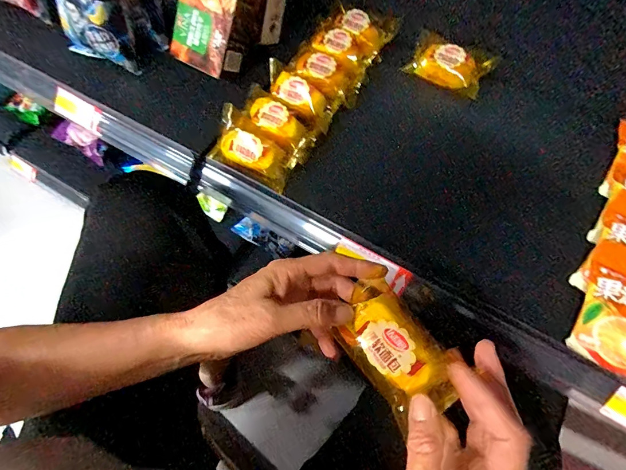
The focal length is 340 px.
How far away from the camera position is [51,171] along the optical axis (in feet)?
2.72

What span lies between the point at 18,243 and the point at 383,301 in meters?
1.31

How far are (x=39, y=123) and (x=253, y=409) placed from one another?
2.807ft

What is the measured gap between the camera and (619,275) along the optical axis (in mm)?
352

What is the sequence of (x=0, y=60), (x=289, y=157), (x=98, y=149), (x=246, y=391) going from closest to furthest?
1. (x=289, y=157)
2. (x=0, y=60)
3. (x=246, y=391)
4. (x=98, y=149)

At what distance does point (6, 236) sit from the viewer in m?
1.10

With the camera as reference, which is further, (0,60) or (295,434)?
(295,434)

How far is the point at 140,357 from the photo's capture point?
0.27 m

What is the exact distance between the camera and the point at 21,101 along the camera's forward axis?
0.81 meters

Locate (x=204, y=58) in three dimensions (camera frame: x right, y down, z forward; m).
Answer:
(-0.148, -0.242, 0.464)

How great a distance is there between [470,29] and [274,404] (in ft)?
2.40

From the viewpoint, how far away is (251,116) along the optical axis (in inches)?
17.09

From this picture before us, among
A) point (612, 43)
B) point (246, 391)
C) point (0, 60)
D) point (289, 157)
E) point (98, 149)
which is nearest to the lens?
point (289, 157)

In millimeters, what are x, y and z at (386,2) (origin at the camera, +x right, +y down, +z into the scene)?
(107, -340, 494)

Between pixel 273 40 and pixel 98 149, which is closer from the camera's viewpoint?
pixel 273 40

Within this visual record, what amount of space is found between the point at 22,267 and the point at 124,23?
1037 millimetres

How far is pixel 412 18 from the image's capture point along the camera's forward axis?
491 mm

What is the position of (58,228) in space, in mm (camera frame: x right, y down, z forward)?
(-817, -21, 1087)

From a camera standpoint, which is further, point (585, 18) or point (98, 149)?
point (98, 149)

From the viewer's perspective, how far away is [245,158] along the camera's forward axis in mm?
408

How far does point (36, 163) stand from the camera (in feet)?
2.73

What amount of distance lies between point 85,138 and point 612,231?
96.7 centimetres

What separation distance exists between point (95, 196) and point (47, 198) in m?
0.38
